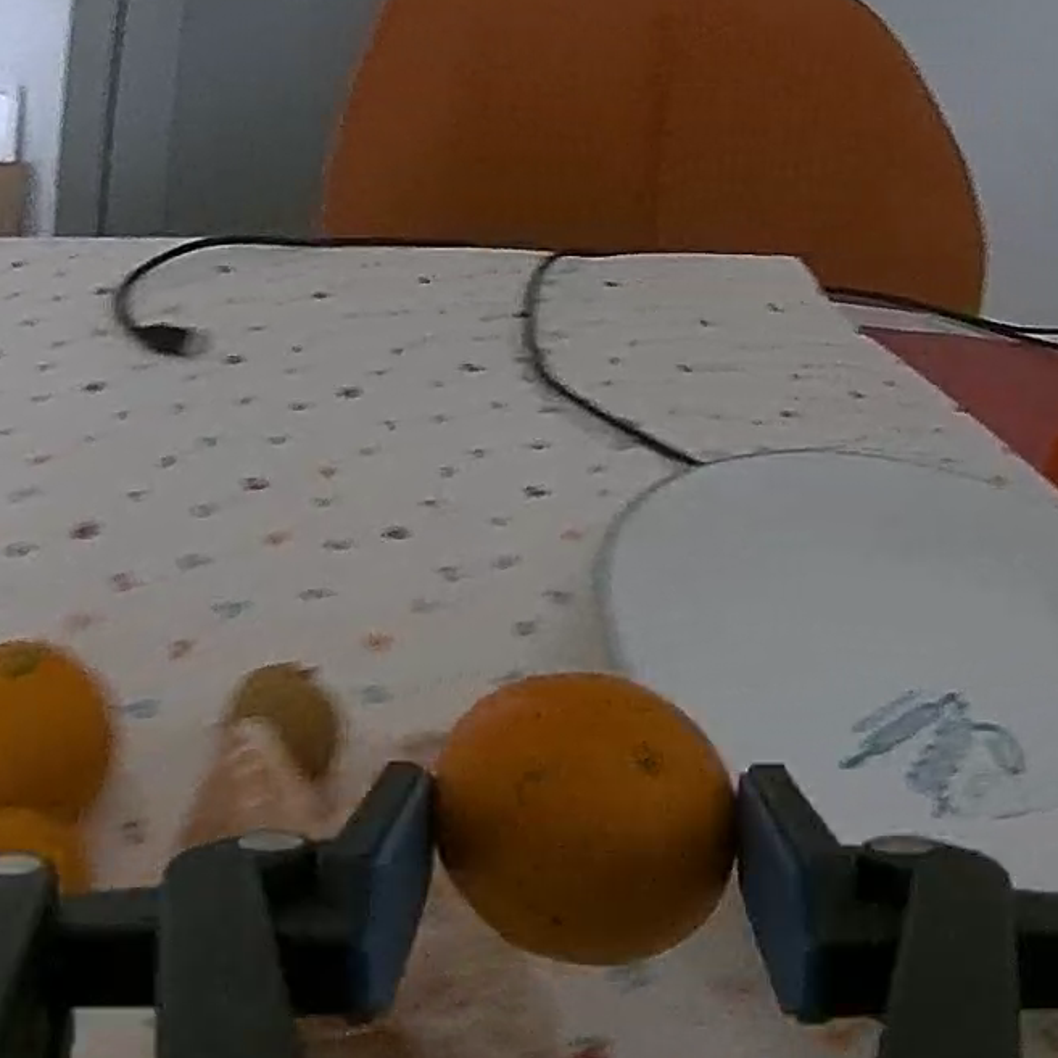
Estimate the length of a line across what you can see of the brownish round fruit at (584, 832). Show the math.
Physical span ~ 3.4 cm
Edges: (584, 673), (584, 963)
Span in pixels = 963 - 673 = 290 px
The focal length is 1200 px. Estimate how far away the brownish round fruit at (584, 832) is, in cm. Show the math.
Depth = focal length * physical span / span in pixels = 1200 * 3.4 / 290 = 14.1 cm
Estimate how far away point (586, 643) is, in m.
0.319
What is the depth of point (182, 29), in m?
1.501
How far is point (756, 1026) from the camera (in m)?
0.222
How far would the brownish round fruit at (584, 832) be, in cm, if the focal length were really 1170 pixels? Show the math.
Depth = focal length * physical span / span in pixels = 1170 * 3.4 / 290 = 13.7 cm
